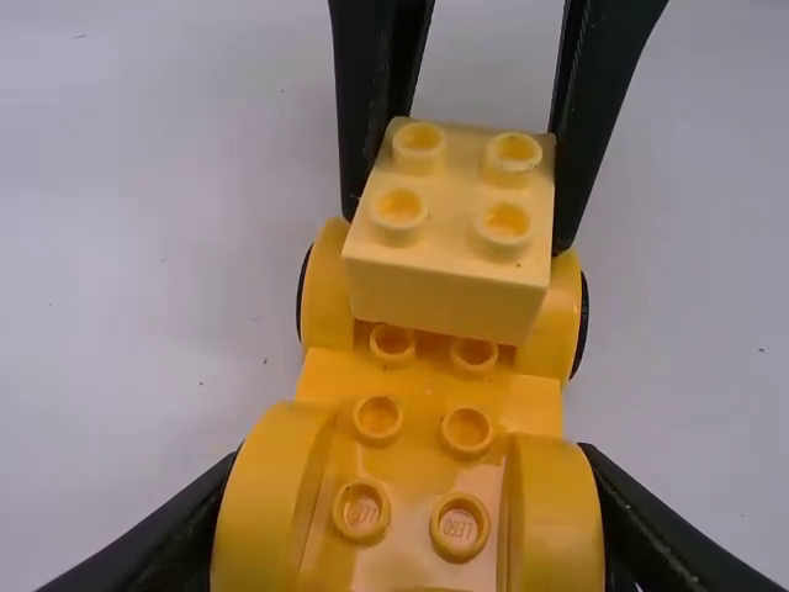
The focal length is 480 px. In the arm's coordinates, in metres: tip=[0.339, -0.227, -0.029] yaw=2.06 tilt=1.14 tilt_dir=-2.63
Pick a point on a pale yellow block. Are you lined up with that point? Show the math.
Pale yellow block: pixel (448, 296)
Going straight down, the gripper lands at: (407, 475)
Offset right in the image ~ 0.009 m
Offset up in the image ~ 0.017 m
Image right, in the arm's axes = (cos(yaw), sin(yaw)) = (cos(2.06), sin(2.06)) = (-0.470, 0.883)
Image up, in the arm's axes = (-sin(yaw), cos(yaw)) = (-0.883, -0.470)
Move = offset right * image right + offset up * image up = 0.009 * (-0.470, 0.883) + 0.017 * (-0.883, -0.470) = (-0.019, 0.000) m
New position = tip + move = (0.339, -0.227) + (-0.019, 0.000) = (0.320, -0.227) m
Distance to move = sqrt((-0.019)**2 + 0.000**2) = 0.019 m
Lined up (within 0.02 m)? 0.019 < 0.02, so yes
